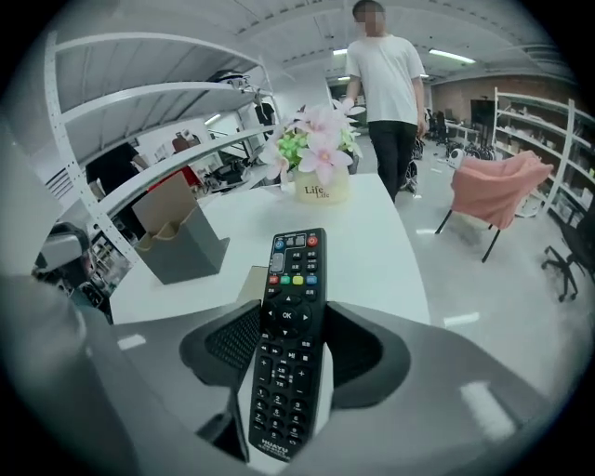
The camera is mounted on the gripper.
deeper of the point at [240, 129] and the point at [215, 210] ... the point at [240, 129]
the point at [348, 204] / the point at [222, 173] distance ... 136 cm
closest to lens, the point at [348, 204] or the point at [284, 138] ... the point at [284, 138]
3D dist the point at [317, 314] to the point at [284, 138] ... 24 cm
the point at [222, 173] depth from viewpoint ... 122 cm
